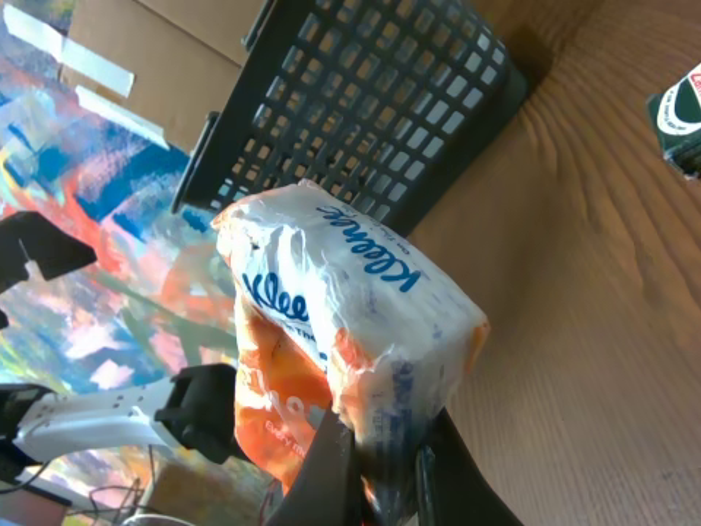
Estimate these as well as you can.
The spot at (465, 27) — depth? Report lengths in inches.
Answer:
18.7 in
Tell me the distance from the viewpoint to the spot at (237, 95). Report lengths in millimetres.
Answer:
496 mm
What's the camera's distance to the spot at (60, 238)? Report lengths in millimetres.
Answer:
448 mm
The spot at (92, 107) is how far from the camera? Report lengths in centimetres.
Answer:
93.8 cm
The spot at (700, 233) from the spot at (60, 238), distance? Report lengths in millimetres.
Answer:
499 mm
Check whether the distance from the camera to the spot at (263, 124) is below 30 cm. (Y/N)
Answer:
N
